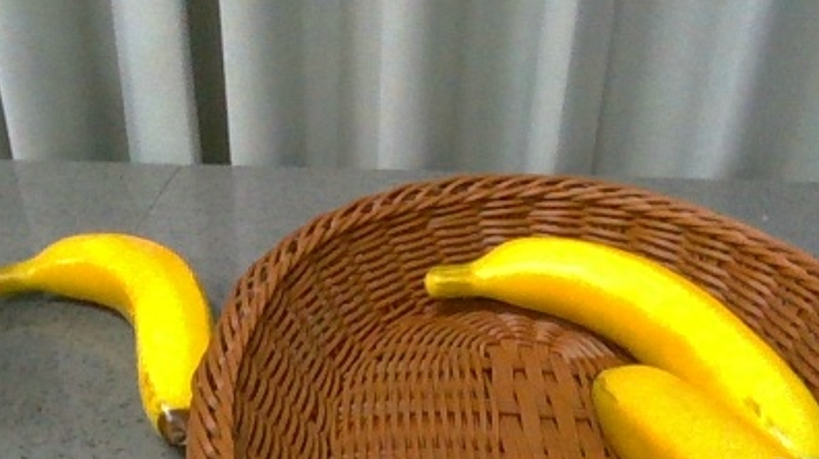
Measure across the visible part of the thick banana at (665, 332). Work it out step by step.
Real size ≈ 15.8 cm
Edge pixels: (486, 254), (814, 397)
Apparent size = sqrt((814 - 486)^2 + (397 - 254)^2) = 358 px
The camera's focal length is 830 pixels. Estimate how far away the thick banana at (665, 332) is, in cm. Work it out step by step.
Distance from the camera = focal length * real size / apparent size = 830 * 15.8 / 358 = 36.6 cm
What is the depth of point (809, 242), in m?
0.525
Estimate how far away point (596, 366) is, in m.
0.379
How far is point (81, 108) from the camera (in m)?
0.660
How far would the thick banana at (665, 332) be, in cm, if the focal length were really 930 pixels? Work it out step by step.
Distance from the camera = focal length * real size / apparent size = 930 * 15.8 / 358 = 41.0 cm
